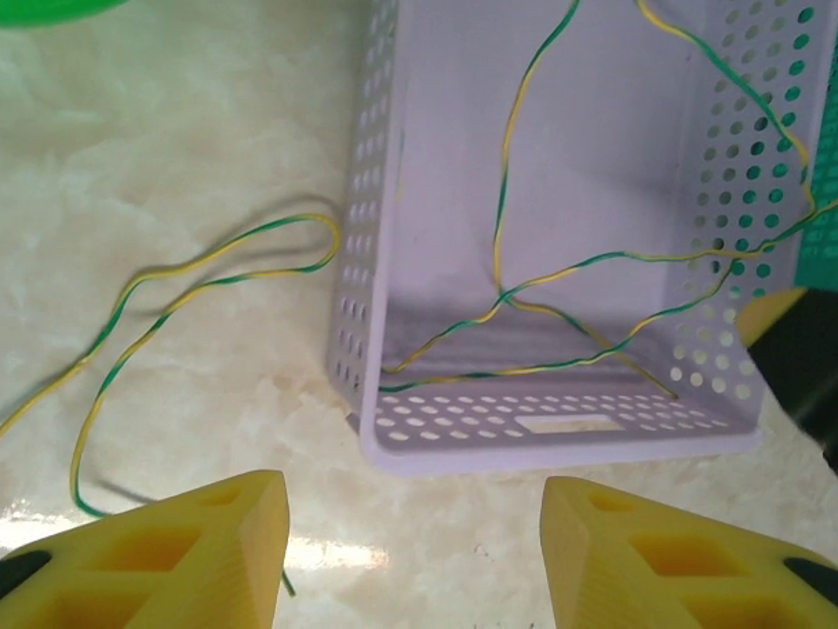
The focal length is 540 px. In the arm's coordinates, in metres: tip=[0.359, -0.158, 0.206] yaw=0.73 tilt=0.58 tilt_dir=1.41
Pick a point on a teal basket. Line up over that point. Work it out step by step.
Teal basket: pixel (829, 264)
Going straight down, the gripper lands at: (235, 336)
Offset right in the image: about 0.303 m
Offset up in the image: about 0.035 m
Image right, in the arm's axes = (cos(yaw), sin(yaw)) = (cos(0.73), sin(0.73)) = (0.745, 0.667)
Image up, in the arm's axes = (-sin(yaw), cos(yaw)) = (-0.667, 0.745)
Move = offset right * image right + offset up * image up = 0.303 * (0.745, 0.667) + 0.035 * (-0.667, 0.745) = (0.202, 0.228) m
Target = tip + move = (0.359, -0.158) + (0.202, 0.228) = (0.561, 0.070) m
Distance to move = sqrt(0.202^2 + 0.228^2) = 0.305 m
Already lined up (within 0.02 m)? 0.305 >= 0.02, so no
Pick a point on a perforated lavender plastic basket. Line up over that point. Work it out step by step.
Perforated lavender plastic basket: pixel (642, 152)
Going straight down, the gripper lands at: (235, 336)
Offset right in the image: about 0.258 m
Offset up in the image: about 0.106 m
Image right, in the arm's axes = (cos(yaw), sin(yaw)) = (cos(0.73), sin(0.73)) = (0.745, 0.667)
Image up, in the arm's axes = (-sin(yaw), cos(yaw)) = (-0.667, 0.745)
Move = offset right * image right + offset up * image up = 0.258 * (0.745, 0.667) + 0.106 * (-0.667, 0.745) = (0.122, 0.251) m
Target = tip + move = (0.359, -0.158) + (0.122, 0.251) = (0.481, 0.093) m
Distance to move = sqrt(0.122^2 + 0.251^2) = 0.279 m
Already lined up (within 0.02 m)? 0.279 >= 0.02, so no
